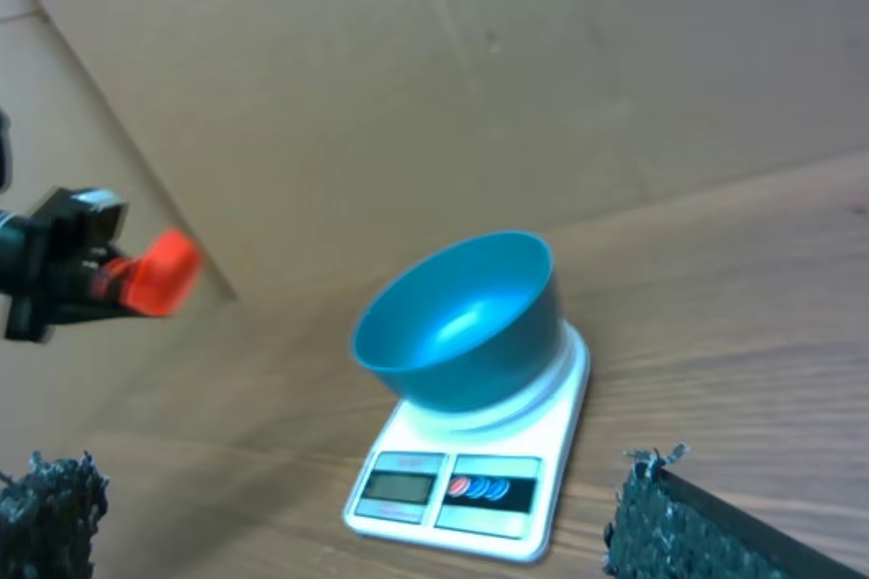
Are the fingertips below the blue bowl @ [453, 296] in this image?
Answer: Yes.
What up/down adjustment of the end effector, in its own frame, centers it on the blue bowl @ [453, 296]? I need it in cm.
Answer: You'd move 13.0 centimeters down.
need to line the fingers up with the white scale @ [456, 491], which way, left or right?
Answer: That's right.
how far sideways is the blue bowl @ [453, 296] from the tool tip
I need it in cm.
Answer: 7.5 centimeters to the right.
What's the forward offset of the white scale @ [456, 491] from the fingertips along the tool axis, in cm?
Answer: That'd be 19.8 centimeters.
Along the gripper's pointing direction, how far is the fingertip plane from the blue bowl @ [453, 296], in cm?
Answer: I'd say 36.4 centimeters.
